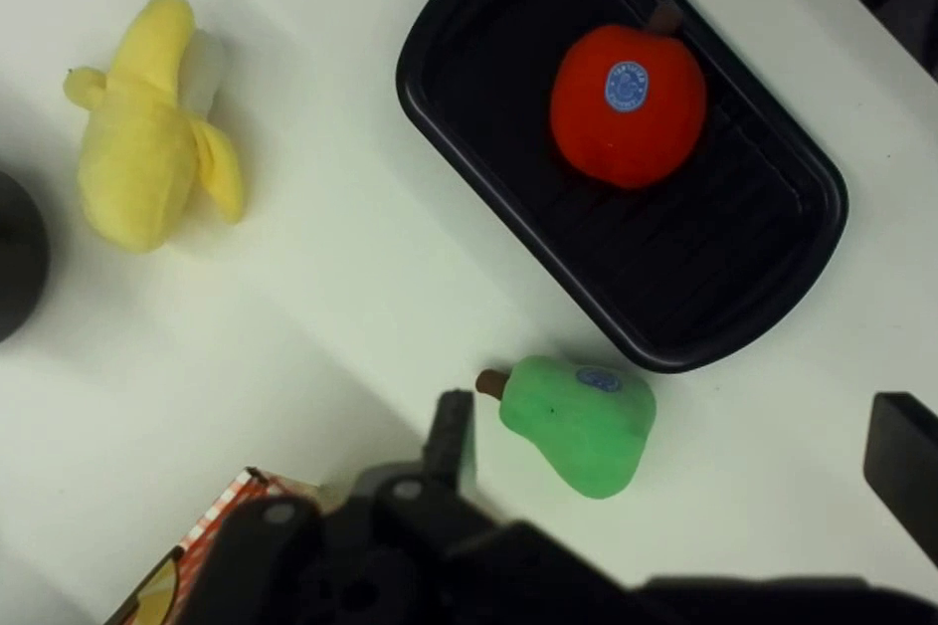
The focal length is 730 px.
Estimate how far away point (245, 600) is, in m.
0.090
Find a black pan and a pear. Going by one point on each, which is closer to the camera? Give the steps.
Black pan: at (734, 270), depth: about 41.9 cm
Pear: at (579, 425), depth: about 36.5 cm
Comparison: 36.5 < 41.9
Closer: pear
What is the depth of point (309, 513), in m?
0.110
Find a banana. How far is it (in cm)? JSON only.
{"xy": [140, 162], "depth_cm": 36.1}
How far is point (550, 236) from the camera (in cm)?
40.0
